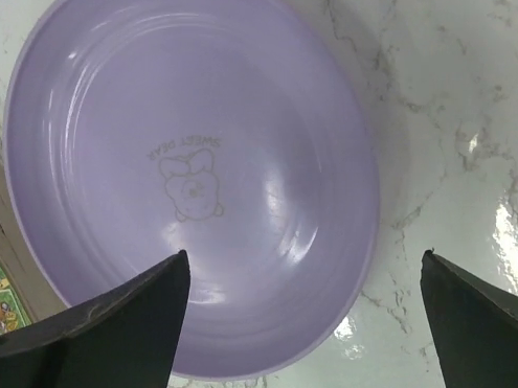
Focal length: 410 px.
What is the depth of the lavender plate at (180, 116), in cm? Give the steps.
Actual size ≈ 19.3 cm
Edges: (21, 55), (365, 273)
Size in the image = sqrt((365 - 21)^2 + (273 - 55)^2) = 407 px
Depth = focal length * actual size / size in the image = 410 * 19.3 / 407 = 19.4 cm
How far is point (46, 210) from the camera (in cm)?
22.6
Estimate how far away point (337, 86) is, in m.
0.18
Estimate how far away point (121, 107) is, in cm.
21.8
